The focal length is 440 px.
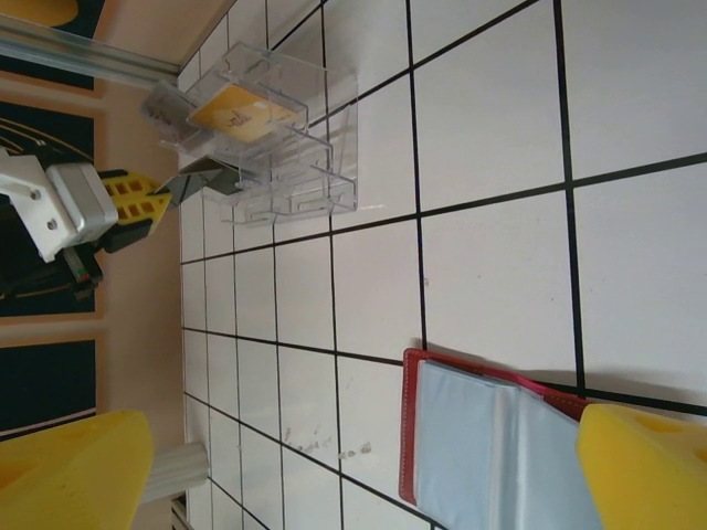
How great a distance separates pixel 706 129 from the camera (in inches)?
6.68

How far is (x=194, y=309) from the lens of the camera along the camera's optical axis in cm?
63.5

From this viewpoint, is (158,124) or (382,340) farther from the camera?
(158,124)

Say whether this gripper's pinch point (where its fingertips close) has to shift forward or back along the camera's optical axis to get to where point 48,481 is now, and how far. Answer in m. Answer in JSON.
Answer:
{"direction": "back", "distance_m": 0.028}

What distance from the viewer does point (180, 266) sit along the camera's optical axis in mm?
684

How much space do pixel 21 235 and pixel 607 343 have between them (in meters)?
0.362

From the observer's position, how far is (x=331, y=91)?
364mm

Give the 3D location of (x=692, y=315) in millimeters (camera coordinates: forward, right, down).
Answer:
(173, 136, 18)

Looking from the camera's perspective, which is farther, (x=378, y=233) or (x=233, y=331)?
(x=233, y=331)

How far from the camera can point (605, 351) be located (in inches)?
7.83

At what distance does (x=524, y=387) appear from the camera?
0.227 meters

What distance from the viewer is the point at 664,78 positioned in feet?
0.591

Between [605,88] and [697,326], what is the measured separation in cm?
11.1

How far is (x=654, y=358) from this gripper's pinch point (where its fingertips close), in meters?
0.155

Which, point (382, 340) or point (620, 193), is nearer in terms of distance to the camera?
point (620, 193)

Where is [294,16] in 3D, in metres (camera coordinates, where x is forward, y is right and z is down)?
(0.411, -0.056, -0.241)

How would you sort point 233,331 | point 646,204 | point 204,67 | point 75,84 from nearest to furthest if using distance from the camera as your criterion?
point 646,204 < point 233,331 < point 204,67 < point 75,84

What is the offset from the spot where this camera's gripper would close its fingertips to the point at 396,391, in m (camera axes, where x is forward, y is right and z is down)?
(0.214, 0.028, 0.051)

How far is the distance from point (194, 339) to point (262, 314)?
0.222 metres

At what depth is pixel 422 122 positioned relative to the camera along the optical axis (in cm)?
28.6

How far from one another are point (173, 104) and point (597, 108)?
1.051ft

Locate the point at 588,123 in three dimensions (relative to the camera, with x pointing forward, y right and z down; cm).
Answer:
(20.4, 11.1, -6.9)

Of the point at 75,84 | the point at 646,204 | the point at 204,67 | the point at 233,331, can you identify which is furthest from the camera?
the point at 75,84

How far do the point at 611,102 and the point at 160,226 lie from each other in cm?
69.2

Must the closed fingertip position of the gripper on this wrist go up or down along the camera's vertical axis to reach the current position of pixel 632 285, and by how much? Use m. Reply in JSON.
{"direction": "up", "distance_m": 0.027}

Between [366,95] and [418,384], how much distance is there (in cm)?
21.4

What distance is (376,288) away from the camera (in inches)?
12.74
